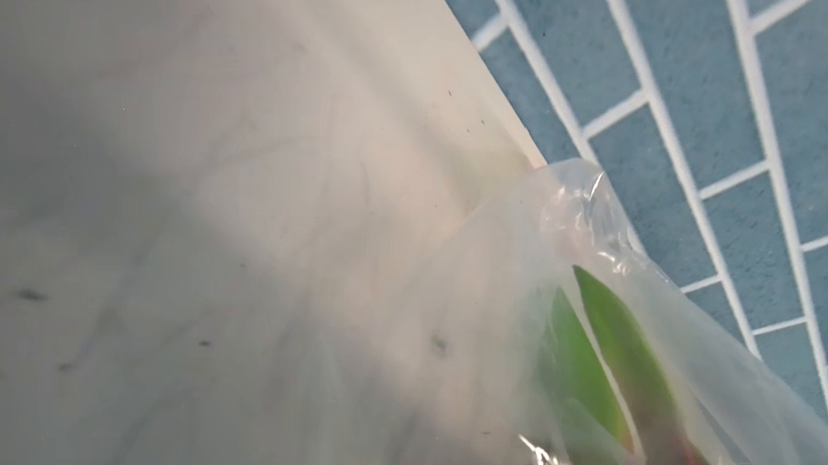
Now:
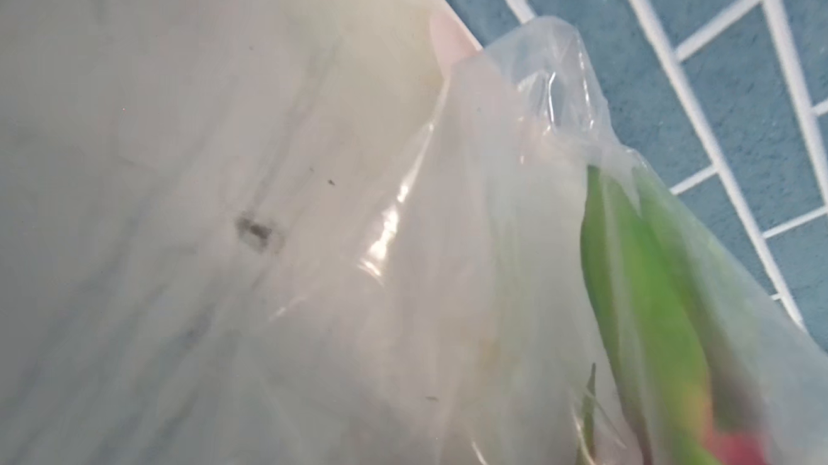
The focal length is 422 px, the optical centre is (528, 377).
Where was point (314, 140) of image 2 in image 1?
[456, 269]
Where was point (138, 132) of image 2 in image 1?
[368, 276]
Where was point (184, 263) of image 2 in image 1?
[388, 372]
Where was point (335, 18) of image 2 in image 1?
[469, 170]
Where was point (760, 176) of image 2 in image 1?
[755, 288]
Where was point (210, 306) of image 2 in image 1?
[401, 405]
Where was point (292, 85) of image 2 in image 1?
[446, 227]
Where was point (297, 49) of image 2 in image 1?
[448, 198]
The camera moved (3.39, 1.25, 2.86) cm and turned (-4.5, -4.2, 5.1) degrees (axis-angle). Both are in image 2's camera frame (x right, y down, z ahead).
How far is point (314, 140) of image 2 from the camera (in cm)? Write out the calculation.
Same point in image 1: (456, 269)
Lens distortion: small, but non-square pixels can throw off triangulation
Estimated depth ≈ 9.7 cm
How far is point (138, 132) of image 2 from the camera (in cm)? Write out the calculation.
Same point in image 1: (368, 276)
Lens distortion: small, but non-square pixels can throw off triangulation
Estimated depth ≈ 7.3 cm
